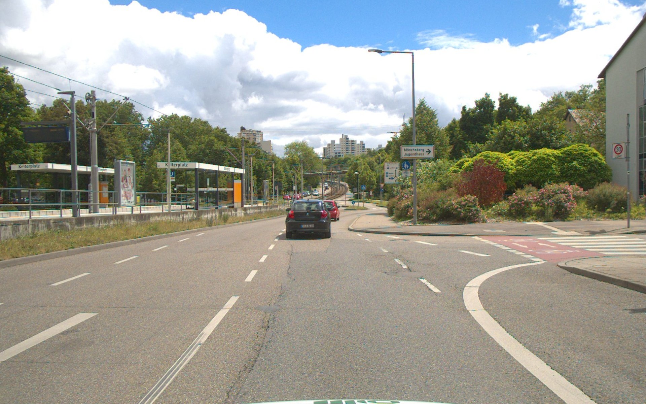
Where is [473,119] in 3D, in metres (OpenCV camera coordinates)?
(16.43, -8.53, 61.36)

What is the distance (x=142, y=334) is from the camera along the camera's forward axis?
6.28m

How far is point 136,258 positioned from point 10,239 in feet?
15.4

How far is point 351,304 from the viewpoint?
807 centimetres

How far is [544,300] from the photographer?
8203 millimetres

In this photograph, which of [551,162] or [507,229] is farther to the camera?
[551,162]

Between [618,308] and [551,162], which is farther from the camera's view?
[551,162]

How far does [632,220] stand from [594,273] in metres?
16.1

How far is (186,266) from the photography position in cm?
1211

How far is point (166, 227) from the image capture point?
22.6 meters

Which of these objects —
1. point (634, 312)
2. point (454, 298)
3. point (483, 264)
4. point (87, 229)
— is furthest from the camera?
point (87, 229)

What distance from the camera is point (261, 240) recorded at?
63.8 ft

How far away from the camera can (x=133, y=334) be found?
6208mm

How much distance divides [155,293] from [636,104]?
141 feet

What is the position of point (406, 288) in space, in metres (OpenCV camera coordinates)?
(1.38, 1.50, 9.56)

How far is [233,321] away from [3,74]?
147ft

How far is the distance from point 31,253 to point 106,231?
15.1 feet

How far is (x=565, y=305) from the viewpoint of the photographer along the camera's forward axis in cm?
781

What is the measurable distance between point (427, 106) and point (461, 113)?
10001 mm

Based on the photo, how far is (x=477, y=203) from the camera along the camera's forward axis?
2555cm

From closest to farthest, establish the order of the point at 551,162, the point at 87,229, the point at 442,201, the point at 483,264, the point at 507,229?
the point at 483,264
the point at 87,229
the point at 507,229
the point at 442,201
the point at 551,162

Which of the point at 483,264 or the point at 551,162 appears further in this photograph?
the point at 551,162

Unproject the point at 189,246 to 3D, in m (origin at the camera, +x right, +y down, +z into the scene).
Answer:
(-4.40, 1.43, 17.17)
